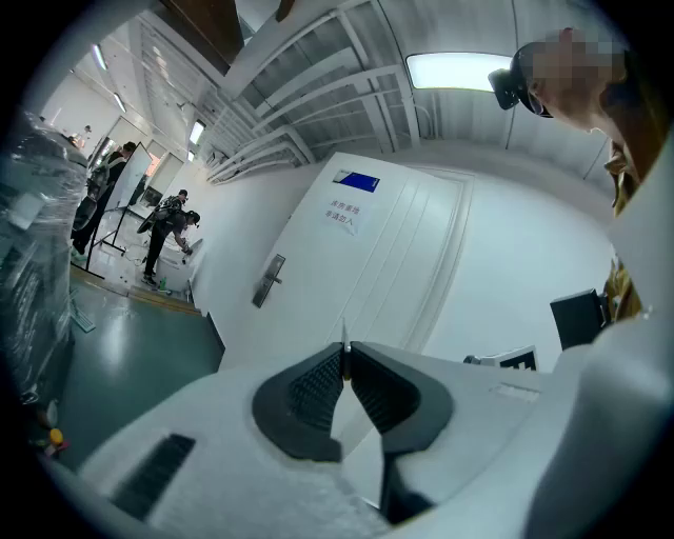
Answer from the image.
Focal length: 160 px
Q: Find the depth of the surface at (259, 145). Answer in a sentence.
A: I'd estimate 162.8 cm.
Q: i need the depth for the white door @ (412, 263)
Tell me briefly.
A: 75.2 cm.
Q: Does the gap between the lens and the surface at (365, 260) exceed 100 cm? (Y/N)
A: N
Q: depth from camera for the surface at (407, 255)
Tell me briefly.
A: About 76.7 cm.
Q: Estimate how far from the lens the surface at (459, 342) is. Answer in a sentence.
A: The surface at (459, 342) sits about 59.8 cm away.
